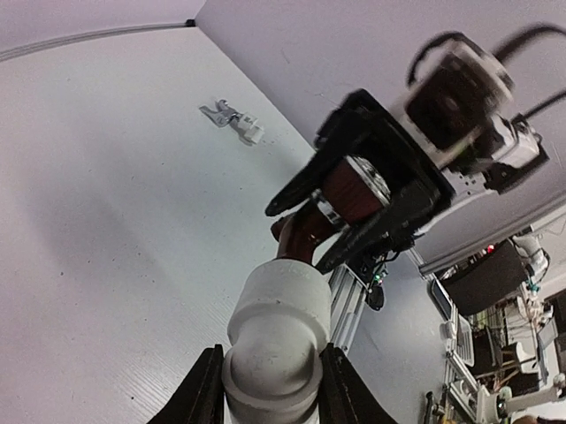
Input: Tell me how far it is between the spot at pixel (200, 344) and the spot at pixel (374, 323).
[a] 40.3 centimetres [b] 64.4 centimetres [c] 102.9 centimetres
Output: a
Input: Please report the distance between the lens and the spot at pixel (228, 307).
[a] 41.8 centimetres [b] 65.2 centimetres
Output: a
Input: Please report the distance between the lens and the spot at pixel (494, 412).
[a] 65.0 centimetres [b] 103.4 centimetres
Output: a
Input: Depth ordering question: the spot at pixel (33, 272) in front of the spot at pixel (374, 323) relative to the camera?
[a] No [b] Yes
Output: b
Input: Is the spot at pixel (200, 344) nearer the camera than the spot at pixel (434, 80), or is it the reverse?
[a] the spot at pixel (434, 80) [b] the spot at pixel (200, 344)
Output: a
